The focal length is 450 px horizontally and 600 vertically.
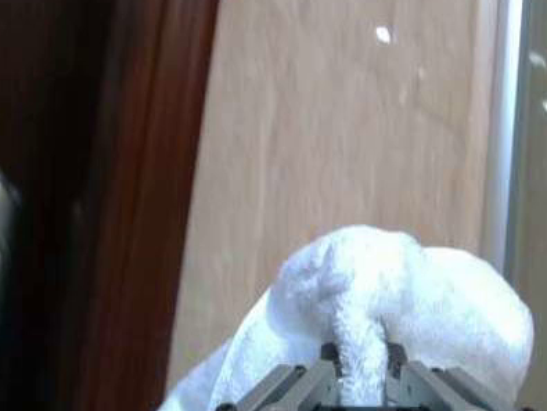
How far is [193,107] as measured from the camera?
0.381 metres

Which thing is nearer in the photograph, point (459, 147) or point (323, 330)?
point (323, 330)

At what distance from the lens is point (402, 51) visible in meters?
0.564

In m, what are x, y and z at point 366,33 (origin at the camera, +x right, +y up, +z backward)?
(0.111, 0.153, -0.523)

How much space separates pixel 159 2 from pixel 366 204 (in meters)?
0.277

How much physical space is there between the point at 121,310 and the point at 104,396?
4.8 centimetres

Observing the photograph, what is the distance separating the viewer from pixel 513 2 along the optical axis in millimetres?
707

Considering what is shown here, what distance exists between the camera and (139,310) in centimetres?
35.8

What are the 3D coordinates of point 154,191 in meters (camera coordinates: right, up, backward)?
(-0.090, 0.008, -0.364)

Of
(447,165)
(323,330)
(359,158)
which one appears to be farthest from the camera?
(447,165)

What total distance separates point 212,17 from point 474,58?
0.463 meters

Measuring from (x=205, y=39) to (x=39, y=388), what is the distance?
0.822 feet

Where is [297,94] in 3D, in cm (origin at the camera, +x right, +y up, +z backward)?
(2.5, 8.6, -46.4)

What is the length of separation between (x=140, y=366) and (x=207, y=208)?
4.37 inches

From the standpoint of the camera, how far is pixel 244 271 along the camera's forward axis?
1.409ft

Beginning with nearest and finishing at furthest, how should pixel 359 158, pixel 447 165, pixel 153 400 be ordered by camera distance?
pixel 153 400 → pixel 359 158 → pixel 447 165

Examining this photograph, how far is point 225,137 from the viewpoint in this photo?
1.371 feet

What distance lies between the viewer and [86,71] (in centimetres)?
41.0

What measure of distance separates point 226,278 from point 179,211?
0.236 ft

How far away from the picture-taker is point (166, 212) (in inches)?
14.52

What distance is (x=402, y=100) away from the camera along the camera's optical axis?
0.564 m

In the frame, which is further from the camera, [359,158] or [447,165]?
[447,165]

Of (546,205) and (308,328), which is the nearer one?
(308,328)
